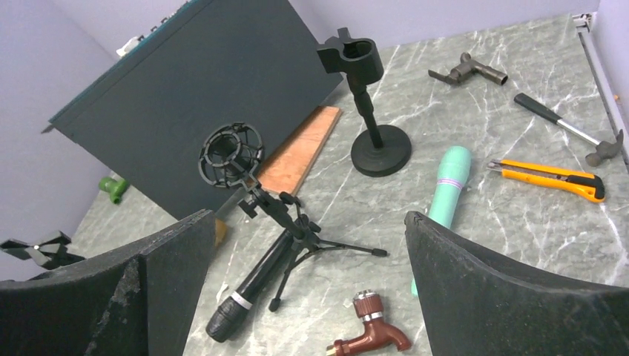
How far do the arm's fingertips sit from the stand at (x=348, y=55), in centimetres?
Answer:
about 31.9 cm
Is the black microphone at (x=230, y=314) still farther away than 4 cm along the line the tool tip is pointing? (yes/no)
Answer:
yes
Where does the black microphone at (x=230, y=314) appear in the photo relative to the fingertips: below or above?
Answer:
below
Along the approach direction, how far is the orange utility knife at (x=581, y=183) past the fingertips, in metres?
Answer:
about 0.186 m
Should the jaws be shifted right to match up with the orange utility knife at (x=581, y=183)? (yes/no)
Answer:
yes
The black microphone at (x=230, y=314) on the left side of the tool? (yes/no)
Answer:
yes
